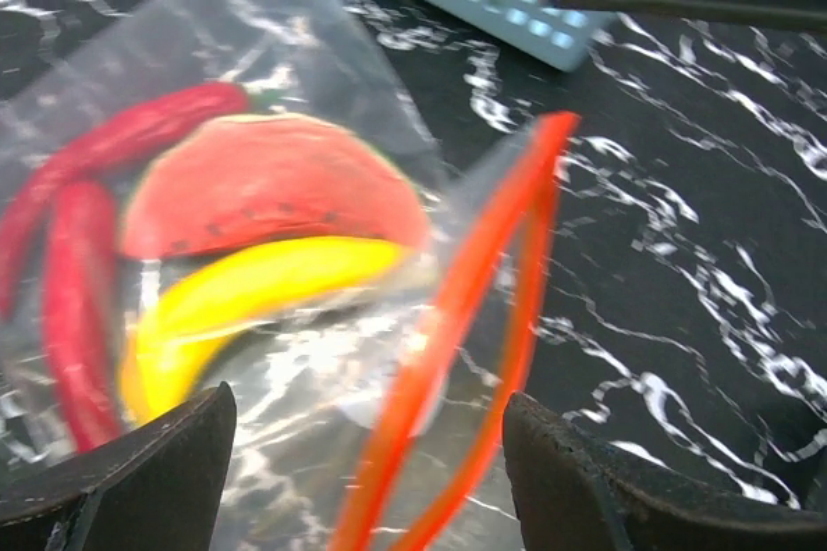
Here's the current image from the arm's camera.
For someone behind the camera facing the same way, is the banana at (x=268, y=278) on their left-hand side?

yes

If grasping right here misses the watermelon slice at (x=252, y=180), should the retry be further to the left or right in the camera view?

left

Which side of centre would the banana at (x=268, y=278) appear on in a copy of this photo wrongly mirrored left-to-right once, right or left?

right

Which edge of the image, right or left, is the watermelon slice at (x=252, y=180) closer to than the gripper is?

left

